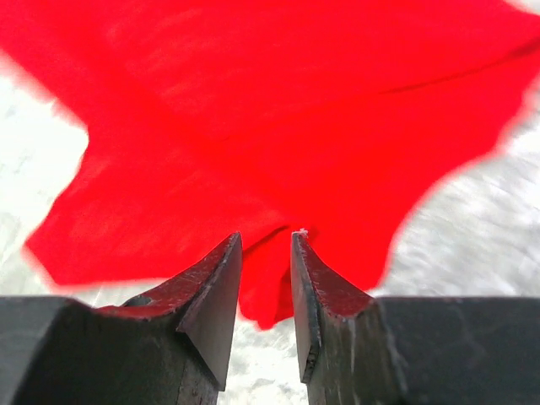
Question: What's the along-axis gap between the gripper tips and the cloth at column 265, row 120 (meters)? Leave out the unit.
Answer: 0.123

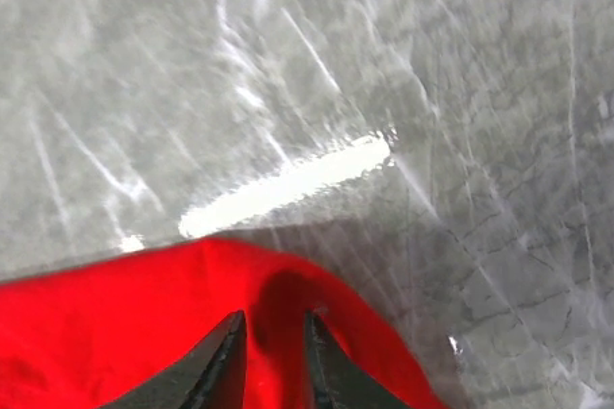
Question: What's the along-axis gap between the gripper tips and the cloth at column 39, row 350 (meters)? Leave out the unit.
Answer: 0.037

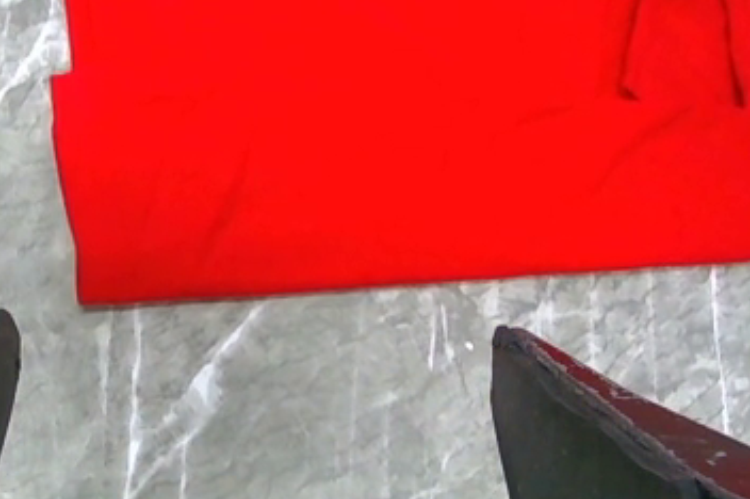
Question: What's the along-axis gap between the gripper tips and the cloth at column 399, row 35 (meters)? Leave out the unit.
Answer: 0.257

